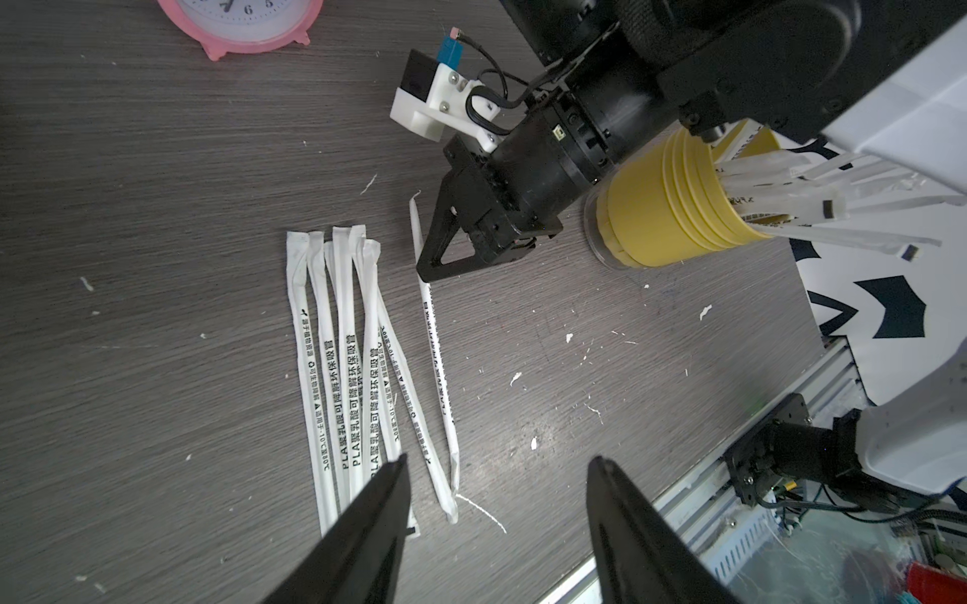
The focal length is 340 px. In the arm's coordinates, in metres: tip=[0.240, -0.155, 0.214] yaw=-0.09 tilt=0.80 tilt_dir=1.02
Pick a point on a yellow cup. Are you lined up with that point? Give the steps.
Yellow cup: pixel (671, 210)
Spot straight below the gripper: (390, 413)
Gap right in the picture: about 0.209 m
Gap up in the picture: about 0.155 m
Picture right, in the arm's axes = (cos(yaw), sin(yaw)) = (cos(-0.09), sin(-0.09)) = (0.996, -0.090)
Picture up, in the arm's axes = (-sin(yaw), cos(yaw)) = (0.090, 0.996)
Move = gap right * picture right + gap up * picture up = 0.209 * (0.996, -0.090) + 0.155 * (0.090, 0.996) = (0.222, 0.136) m
Target = tip + move = (0.240, -0.155) + (0.222, 0.136) = (0.462, -0.019) m
Distance to move = sqrt(0.222^2 + 0.136^2) = 0.260 m
Lined up (within 0.02 m)? 0.260 >= 0.02, so no
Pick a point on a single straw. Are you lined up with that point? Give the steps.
Single straw: pixel (436, 366)
Spot straight below the gripper: (390, 413)
Gap right in the picture: about 0.038 m
Gap up in the picture: about 0.035 m
Picture right, in the arm's axes = (cos(yaw), sin(yaw)) = (cos(-0.09), sin(-0.09)) = (0.996, -0.090)
Picture up, in the arm's axes = (-sin(yaw), cos(yaw)) = (0.090, 0.996)
Move = gap right * picture right + gap up * picture up = 0.038 * (0.996, -0.090) + 0.035 * (0.090, 0.996) = (0.041, 0.031) m
Target = tip + move = (0.240, -0.155) + (0.041, 0.031) = (0.281, -0.124) m
Distance to move = sqrt(0.041^2 + 0.031^2) = 0.051 m
Lined up (within 0.02 m)? 0.051 >= 0.02, so no
